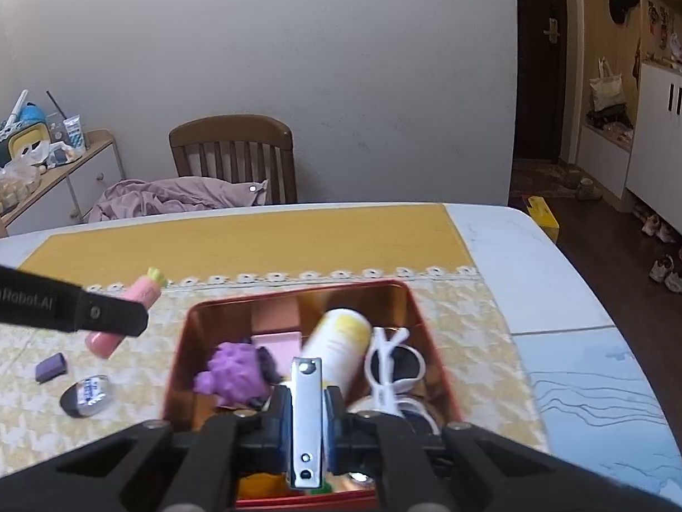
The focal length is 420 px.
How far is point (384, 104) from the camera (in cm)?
111.6
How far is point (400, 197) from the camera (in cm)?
129.2
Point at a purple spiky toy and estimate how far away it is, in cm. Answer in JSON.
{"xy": [233, 375], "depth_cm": 28.8}
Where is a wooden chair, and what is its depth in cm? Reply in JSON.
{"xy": [233, 157], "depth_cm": 118.6}
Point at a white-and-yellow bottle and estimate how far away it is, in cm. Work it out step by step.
Location: (337, 342)
Opposite edges: (311, 333), (363, 360)
Size in pixels = sqrt((363 - 311)**2 + (360 - 333)**2) = 59 px
Real size ~ 4.4 cm
Depth = focal length * real size / size in pixels = 420 * 4.4 / 59 = 31.3 cm
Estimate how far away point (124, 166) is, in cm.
125.5
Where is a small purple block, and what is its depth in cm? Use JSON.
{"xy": [52, 367], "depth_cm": 36.2}
